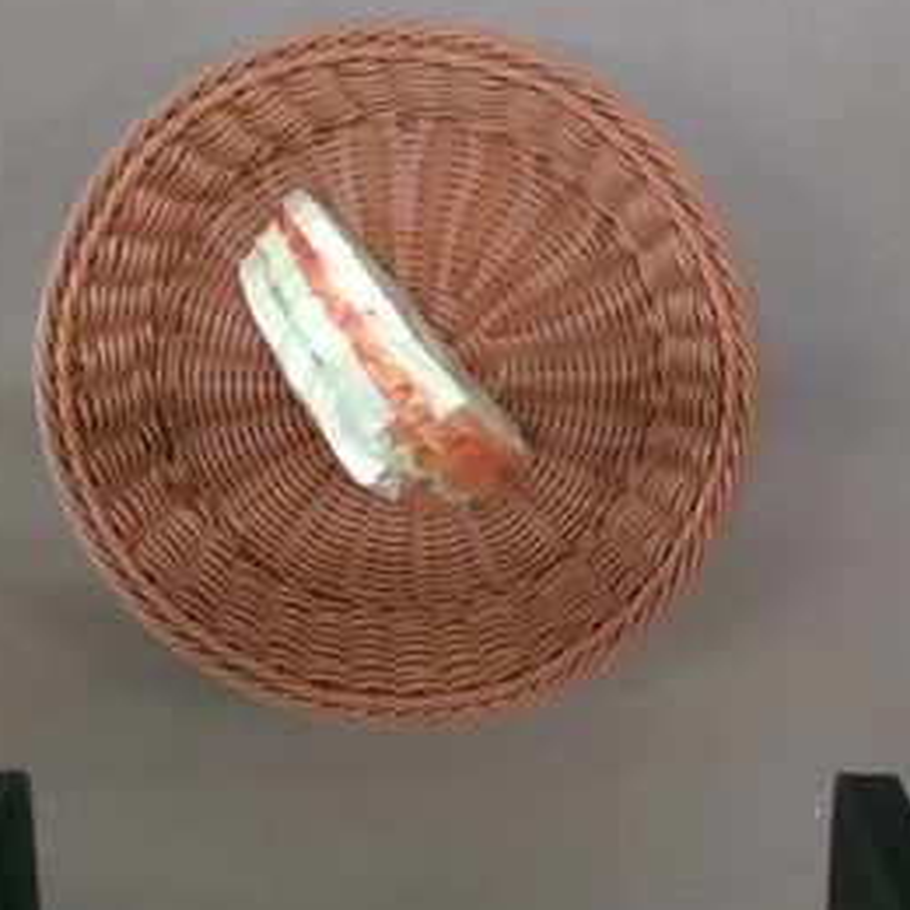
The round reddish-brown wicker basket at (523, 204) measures 29 centimetres across.
